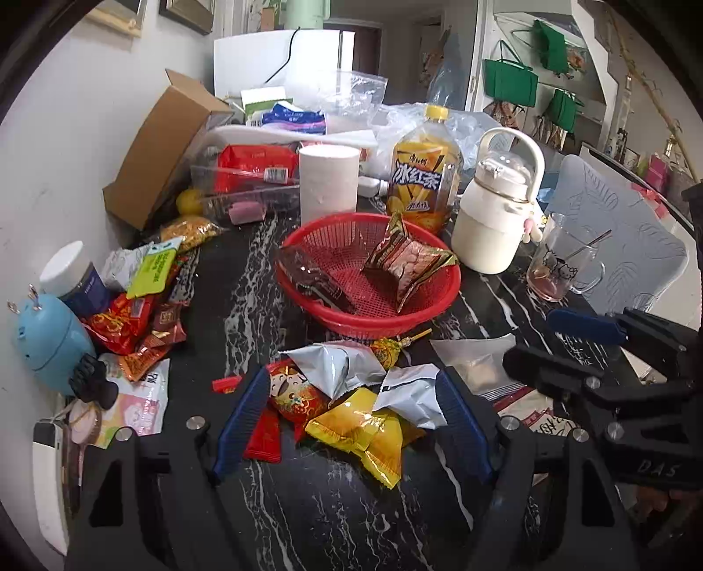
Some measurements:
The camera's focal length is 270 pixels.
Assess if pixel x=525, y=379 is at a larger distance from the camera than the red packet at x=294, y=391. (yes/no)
no
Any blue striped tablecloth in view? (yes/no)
no
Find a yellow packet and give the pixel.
x=364, y=435
